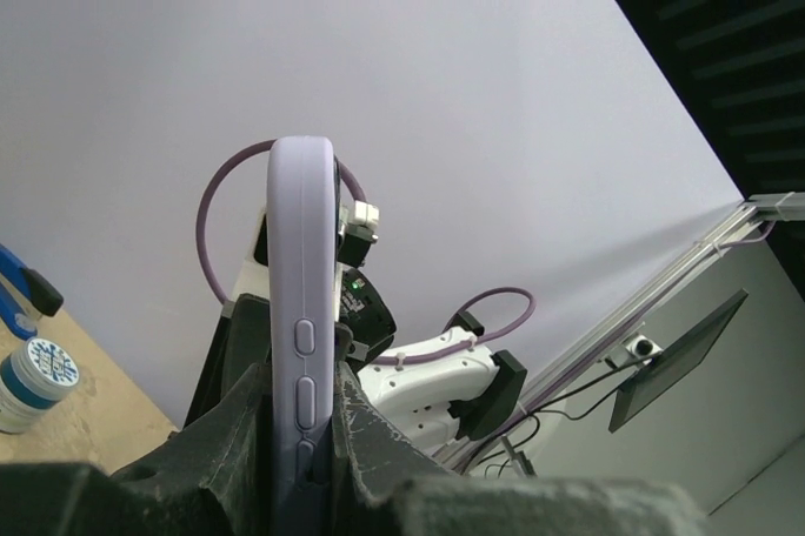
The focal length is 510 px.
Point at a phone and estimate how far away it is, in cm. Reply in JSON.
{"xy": [303, 194], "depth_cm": 8.6}
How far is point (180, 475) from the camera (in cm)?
7.0
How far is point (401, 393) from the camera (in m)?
0.449
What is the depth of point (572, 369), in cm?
81.2
